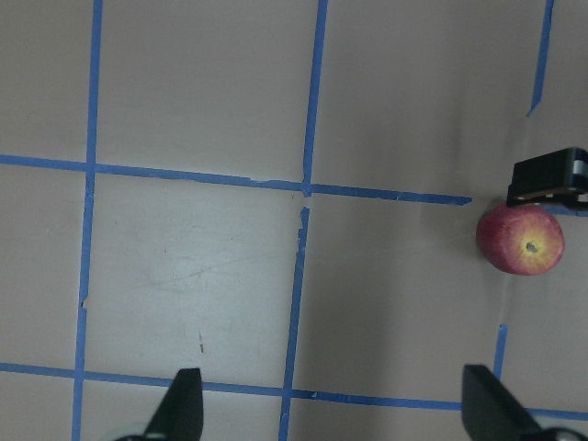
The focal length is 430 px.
The TCP must translate sideways to align with the apple, by 20.2 cm right.
The gripper's remaining advance to be level with the apple is 25.8 cm.
In the camera picture, the vertical way to aim at the apple is up.
